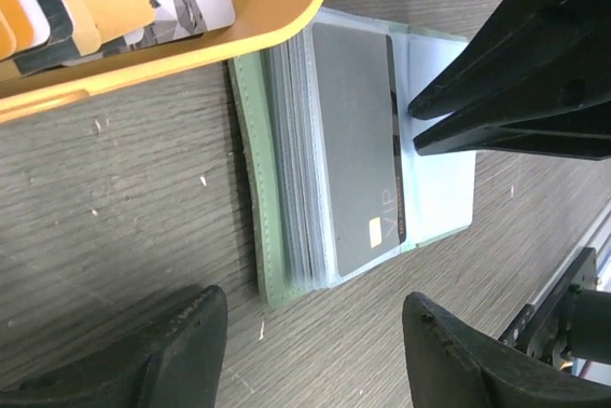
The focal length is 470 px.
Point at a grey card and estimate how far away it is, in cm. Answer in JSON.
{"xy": [352, 52], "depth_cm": 16.7}
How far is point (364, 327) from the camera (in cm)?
21.3
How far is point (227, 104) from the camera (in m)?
0.149
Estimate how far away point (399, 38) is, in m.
0.191
